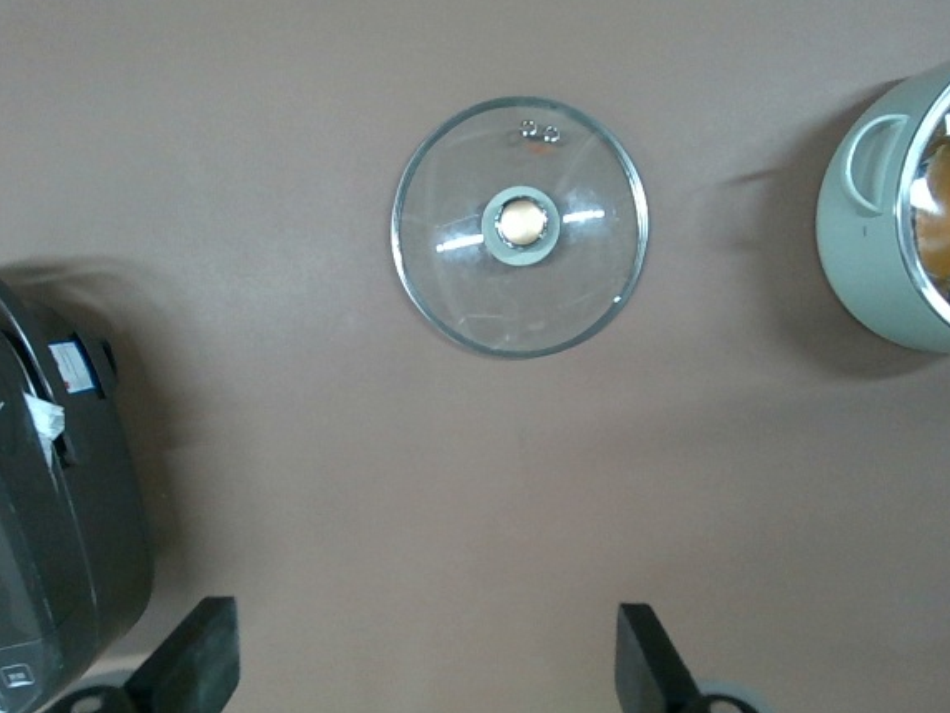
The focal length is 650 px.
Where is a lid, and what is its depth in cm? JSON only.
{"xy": [520, 208], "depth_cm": 58.1}
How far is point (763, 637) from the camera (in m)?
0.670
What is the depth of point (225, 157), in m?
0.610
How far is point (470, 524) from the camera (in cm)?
65.9
